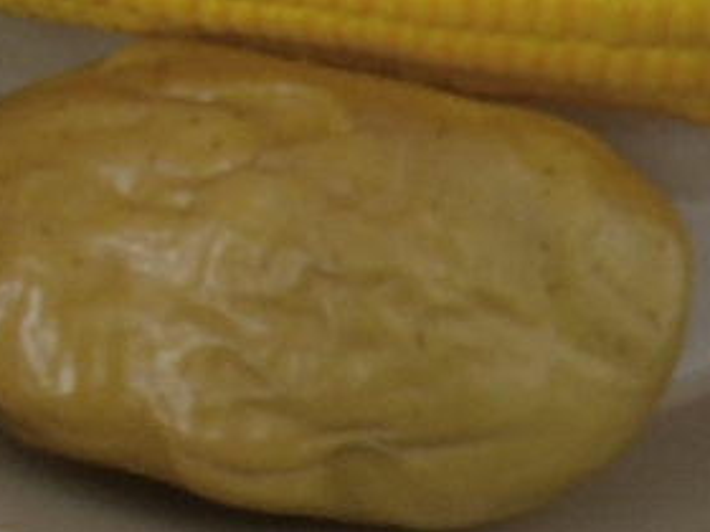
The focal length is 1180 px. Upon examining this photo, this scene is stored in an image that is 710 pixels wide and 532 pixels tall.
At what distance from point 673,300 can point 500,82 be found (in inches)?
1.29

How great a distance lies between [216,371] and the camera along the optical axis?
0.367 ft

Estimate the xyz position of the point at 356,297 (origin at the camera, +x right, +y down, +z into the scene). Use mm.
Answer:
(0, 3, 112)

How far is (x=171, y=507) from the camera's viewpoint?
0.409 ft

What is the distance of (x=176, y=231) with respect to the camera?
0.373 ft

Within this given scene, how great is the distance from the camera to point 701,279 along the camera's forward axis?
0.533 ft

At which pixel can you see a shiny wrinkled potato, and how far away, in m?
(295, 277), 0.112 m

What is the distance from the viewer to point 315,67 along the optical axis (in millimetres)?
131

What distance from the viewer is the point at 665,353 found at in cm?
12.1

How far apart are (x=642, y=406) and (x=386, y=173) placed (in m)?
0.036

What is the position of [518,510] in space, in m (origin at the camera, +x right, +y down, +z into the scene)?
(0.017, 0.025, 0.119)

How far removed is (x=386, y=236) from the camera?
4.46 inches

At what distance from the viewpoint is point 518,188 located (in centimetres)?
11.8

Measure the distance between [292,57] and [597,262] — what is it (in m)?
0.043

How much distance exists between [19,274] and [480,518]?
0.052m
